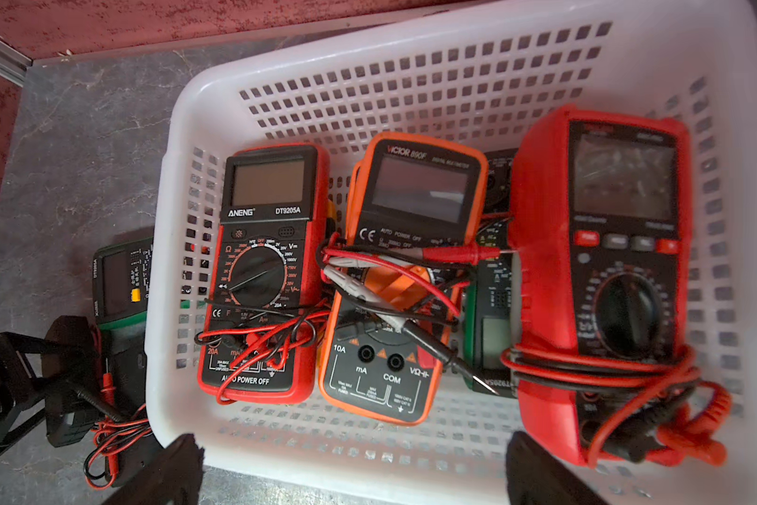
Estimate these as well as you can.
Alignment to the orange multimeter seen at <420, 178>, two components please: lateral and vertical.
It needs 4.5 centimeters right and 4.8 centimeters up.

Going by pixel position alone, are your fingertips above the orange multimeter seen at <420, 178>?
No.

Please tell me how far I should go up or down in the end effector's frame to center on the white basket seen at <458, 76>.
About 10.4 centimeters up.

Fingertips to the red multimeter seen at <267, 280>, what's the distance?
15.7 centimeters.

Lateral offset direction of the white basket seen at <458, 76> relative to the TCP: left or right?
From what I can see, right.

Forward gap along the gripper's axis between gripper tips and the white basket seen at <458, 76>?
Roughly 18.8 centimeters ahead of the tips.

